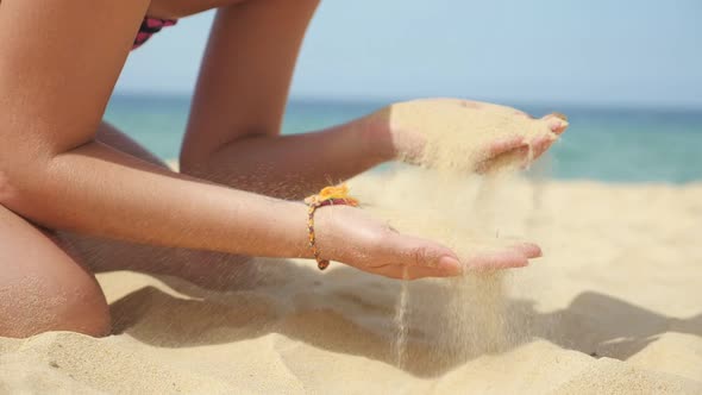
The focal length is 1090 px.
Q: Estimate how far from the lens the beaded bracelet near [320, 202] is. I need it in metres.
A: 0.803 m
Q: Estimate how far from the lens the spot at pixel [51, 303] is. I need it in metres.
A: 0.752 m
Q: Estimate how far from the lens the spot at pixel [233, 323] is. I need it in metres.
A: 0.845 m
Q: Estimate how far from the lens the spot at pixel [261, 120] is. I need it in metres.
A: 0.991 m
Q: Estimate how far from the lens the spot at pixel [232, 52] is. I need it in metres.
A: 0.982 m
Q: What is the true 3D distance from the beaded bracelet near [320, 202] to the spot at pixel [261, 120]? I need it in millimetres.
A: 210 mm
